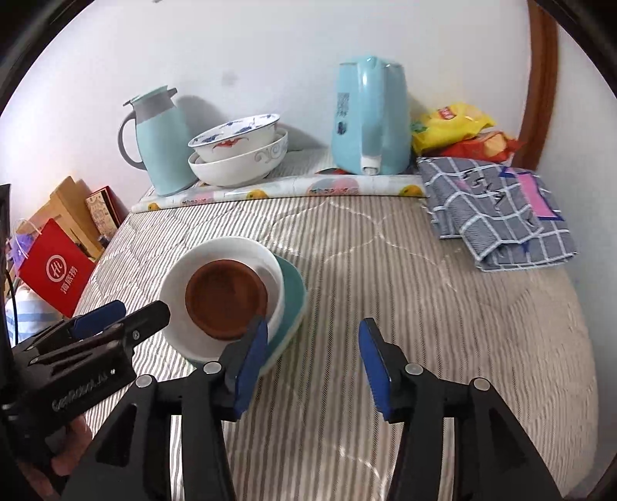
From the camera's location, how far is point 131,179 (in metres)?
0.567

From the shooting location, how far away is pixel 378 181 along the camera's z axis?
1.115 ft

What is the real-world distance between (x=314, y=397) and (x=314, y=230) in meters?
0.216

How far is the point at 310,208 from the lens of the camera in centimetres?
35.8

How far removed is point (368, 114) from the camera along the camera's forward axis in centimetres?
25.5

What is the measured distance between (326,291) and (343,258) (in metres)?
0.052

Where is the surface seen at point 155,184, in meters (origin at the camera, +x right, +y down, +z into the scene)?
(-0.357, -0.178, 0.432)

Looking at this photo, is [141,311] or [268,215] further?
[268,215]

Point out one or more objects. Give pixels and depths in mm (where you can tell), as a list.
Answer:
- teal plate (295,285): 232 mm
- blue kettle (370,115): 255 mm
- red bag (54,273)
- folded checked cloth (498,216): 261 mm

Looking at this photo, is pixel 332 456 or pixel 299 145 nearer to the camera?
pixel 332 456

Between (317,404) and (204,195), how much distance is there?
37.7cm

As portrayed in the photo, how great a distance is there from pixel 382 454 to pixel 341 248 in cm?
24.2

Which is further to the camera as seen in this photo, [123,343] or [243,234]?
[243,234]

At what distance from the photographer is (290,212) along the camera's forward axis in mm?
358

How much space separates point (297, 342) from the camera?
0.764ft

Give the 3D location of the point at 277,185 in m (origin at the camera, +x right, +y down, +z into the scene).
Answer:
(-0.057, -0.126, 0.367)

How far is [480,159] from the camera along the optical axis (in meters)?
0.302

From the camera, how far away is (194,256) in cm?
21.6
